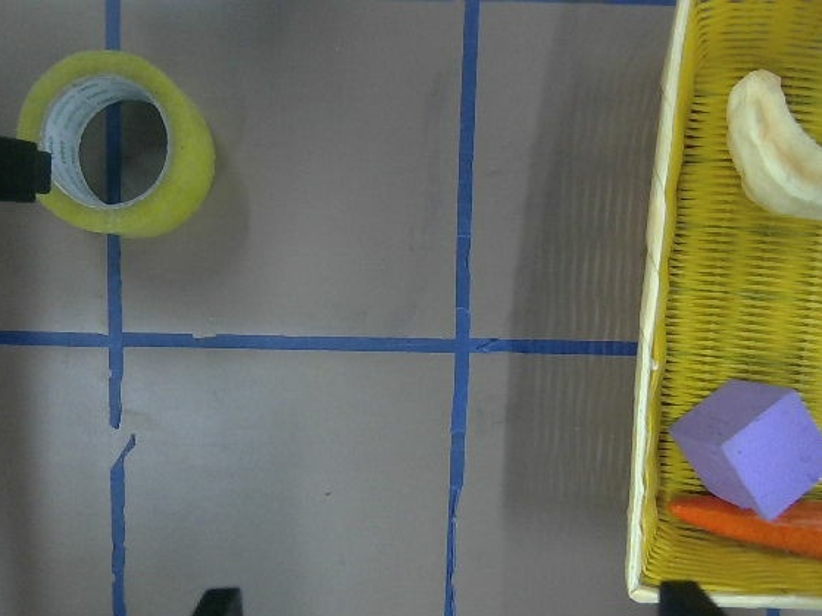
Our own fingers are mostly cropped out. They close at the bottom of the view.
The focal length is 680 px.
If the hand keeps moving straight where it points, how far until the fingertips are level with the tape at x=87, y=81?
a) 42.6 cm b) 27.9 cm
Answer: b) 27.9 cm
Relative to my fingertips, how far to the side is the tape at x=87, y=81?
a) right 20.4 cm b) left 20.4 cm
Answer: b) left 20.4 cm
